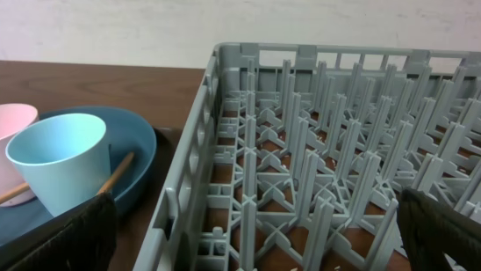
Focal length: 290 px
Input: Is 500 mm more than the distance from the fingertips to the pink cup at x=3, y=120? Yes or no?
Output: Yes.
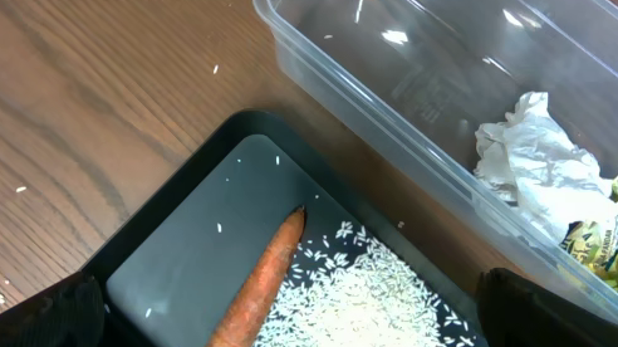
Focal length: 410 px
Input: Is 500 mm more than the distance from the fingertips to the carrot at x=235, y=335? Yes or no?
Output: Yes.
